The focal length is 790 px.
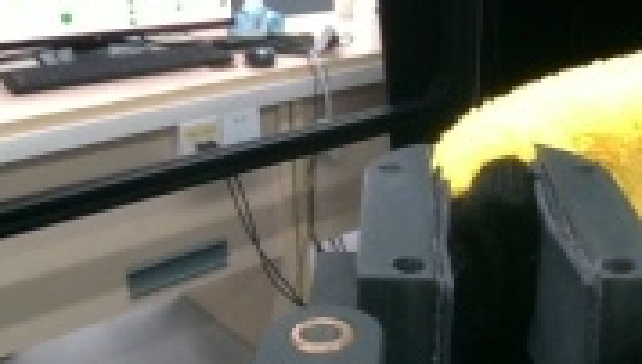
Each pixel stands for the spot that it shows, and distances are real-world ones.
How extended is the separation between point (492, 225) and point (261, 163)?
3.700 feet

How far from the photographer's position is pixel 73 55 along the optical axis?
1652mm

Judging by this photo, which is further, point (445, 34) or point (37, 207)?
point (445, 34)

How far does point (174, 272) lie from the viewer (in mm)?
1585

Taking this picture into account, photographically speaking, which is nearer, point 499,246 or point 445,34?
point 499,246

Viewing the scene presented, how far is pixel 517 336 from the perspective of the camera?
91mm

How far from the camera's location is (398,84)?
144.5cm

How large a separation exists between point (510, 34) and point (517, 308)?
1.410 metres

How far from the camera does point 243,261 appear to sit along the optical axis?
5.489 feet

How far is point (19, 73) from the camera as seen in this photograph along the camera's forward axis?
1.532m

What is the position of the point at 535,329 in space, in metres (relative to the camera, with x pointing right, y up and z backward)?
(0.025, -0.017, -0.088)

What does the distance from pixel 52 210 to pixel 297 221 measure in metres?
0.741

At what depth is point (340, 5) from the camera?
2.134 meters

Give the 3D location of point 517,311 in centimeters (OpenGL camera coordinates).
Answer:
(2.3, -1.5, -9.1)

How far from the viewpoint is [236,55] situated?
1673mm

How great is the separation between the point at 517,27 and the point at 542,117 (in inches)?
54.67

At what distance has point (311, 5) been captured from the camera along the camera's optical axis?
259.9 cm

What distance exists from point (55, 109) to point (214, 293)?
33.04 inches

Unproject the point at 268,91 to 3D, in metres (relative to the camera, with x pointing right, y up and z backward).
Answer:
(-0.098, 0.178, -1.562)

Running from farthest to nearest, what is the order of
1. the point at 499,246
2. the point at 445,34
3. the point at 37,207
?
the point at 445,34, the point at 37,207, the point at 499,246

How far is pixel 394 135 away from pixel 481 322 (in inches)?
53.20

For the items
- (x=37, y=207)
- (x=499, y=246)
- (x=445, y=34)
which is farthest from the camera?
(x=445, y=34)
